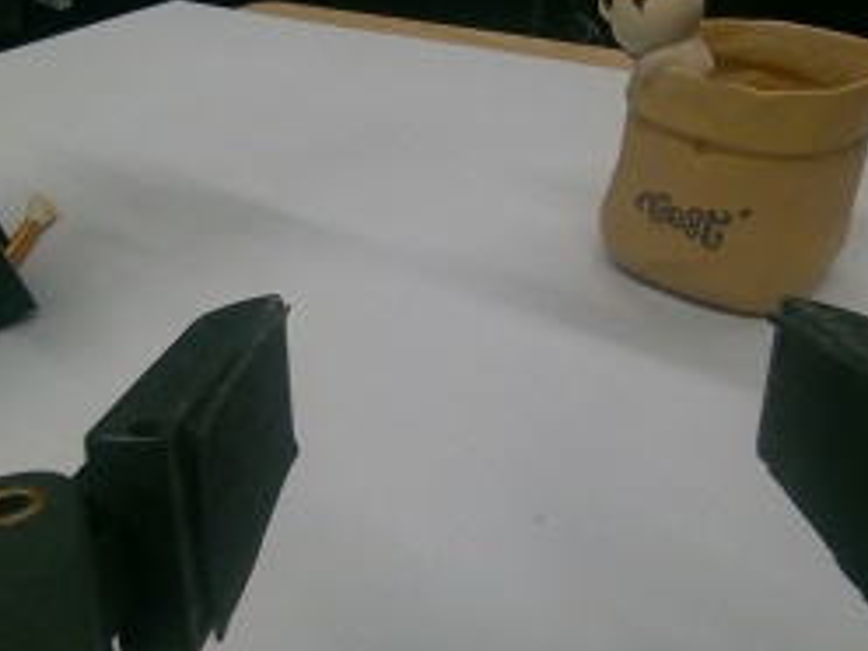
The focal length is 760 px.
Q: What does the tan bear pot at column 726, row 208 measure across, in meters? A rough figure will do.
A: approximately 0.07m
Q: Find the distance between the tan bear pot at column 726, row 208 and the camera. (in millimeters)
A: approximately 232mm
